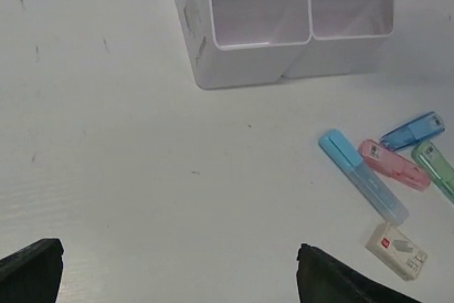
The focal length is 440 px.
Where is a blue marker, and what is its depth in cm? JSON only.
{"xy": [335, 144], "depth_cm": 43.2}
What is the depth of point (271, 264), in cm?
39.8
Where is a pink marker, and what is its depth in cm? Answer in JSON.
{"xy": [384, 160], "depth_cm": 44.4}
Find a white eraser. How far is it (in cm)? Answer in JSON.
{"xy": [389, 246], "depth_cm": 41.6}
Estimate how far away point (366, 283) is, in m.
0.104
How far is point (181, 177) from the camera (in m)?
0.399
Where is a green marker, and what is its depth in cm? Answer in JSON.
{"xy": [426, 155], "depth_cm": 45.9}
